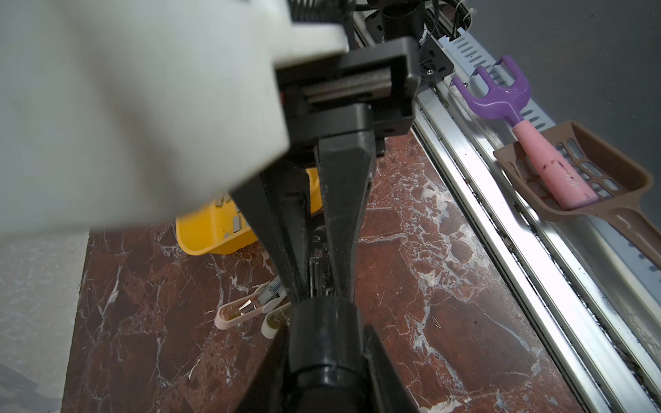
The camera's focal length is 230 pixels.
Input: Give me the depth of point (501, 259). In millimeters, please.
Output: 257 mm
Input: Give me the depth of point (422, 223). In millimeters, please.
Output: 295 mm
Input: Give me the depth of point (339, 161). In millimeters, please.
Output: 86 mm
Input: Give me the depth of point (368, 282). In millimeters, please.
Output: 294 mm
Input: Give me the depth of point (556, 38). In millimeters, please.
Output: 310 mm
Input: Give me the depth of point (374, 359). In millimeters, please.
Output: 71 mm
